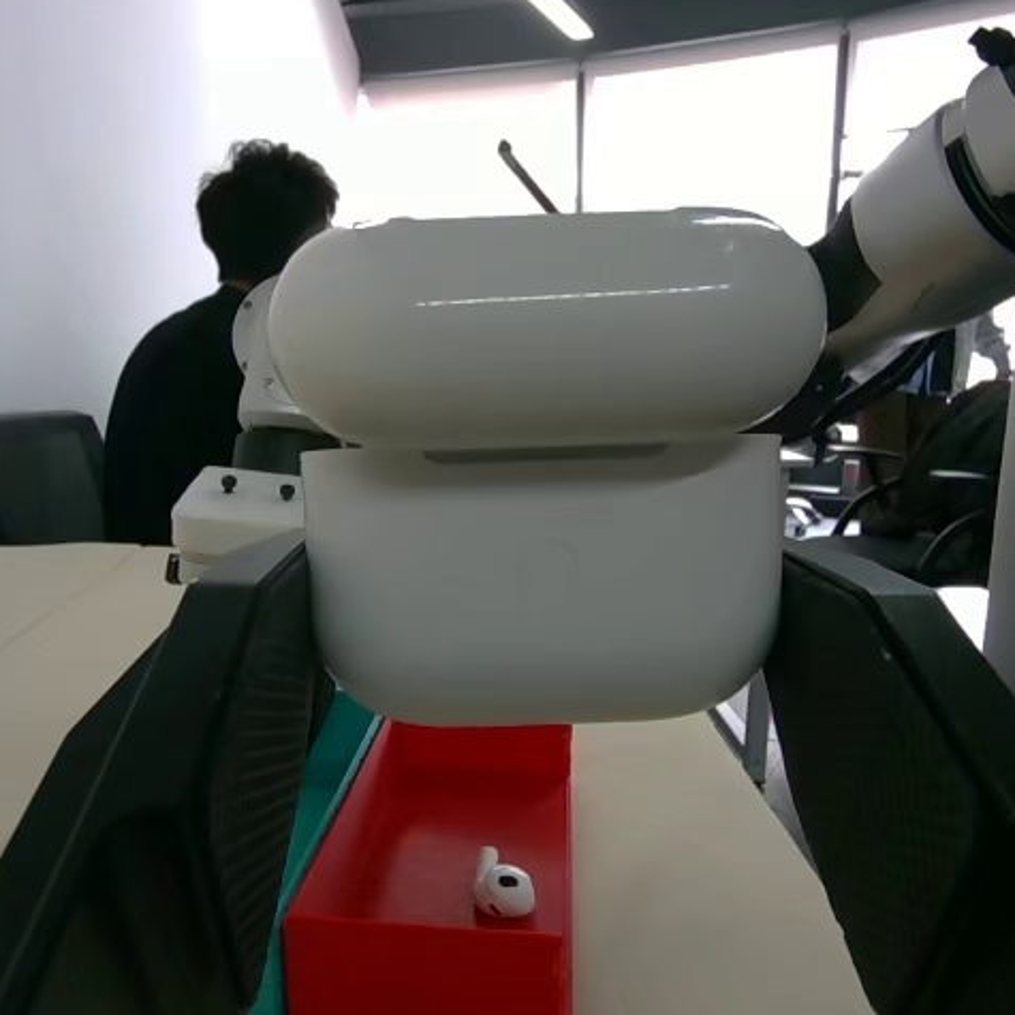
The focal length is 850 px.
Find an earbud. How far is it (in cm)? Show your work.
Position in the image: (503, 892)
Edge pixels: (475, 882), (531, 882)
Size in the image = 531 - 475 = 56 px
Actual size ≈ 2.0 cm
Distance = focal length * actual size / size in the image = 850 * 2.0 / 56 = 30.4 cm
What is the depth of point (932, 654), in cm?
6.8
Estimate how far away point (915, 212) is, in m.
0.298
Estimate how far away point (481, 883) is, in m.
0.299
